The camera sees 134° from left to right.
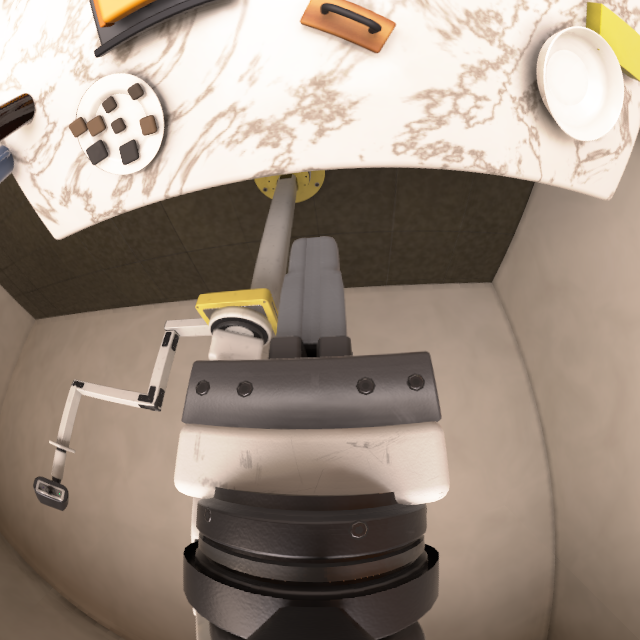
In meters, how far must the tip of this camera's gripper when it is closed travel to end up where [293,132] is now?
0.310

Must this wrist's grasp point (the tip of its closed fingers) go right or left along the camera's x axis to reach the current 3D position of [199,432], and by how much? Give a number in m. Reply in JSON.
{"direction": "left", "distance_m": 0.029}

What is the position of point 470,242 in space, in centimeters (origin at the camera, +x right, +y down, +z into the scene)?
(100.3, -51.7, 158.8)

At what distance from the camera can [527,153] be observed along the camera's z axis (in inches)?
12.03

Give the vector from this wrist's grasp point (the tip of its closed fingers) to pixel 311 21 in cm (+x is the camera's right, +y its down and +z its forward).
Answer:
(-0.8, -31.0, 5.3)

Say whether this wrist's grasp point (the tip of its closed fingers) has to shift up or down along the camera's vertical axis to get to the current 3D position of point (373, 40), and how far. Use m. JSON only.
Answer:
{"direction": "up", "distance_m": 0.296}

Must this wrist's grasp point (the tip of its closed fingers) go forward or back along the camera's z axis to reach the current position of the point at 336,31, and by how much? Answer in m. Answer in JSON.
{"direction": "forward", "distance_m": 0.064}

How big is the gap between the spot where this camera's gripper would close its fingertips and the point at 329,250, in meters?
0.016

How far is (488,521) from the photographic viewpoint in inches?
38.99

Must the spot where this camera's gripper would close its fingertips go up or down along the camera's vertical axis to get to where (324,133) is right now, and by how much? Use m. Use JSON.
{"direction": "up", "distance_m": 0.233}

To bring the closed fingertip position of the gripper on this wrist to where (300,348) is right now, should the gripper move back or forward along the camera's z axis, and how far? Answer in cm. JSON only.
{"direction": "back", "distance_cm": 4.2}

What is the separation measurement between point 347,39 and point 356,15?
0.058 metres

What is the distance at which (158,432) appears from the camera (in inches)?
58.02

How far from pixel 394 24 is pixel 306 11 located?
10.3 centimetres

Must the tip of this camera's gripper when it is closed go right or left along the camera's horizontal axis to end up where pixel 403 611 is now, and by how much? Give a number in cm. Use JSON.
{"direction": "right", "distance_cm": 1.8}

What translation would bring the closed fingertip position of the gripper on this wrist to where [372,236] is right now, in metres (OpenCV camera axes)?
(0.323, -0.478, 1.475)

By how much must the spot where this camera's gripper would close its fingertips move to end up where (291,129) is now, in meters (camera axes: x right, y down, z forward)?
(-0.038, -0.237, 0.196)

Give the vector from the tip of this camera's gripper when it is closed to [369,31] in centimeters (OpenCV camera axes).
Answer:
(5.9, -29.7, 5.8)

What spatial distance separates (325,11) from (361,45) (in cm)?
6.7

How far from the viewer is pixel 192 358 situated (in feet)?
5.834
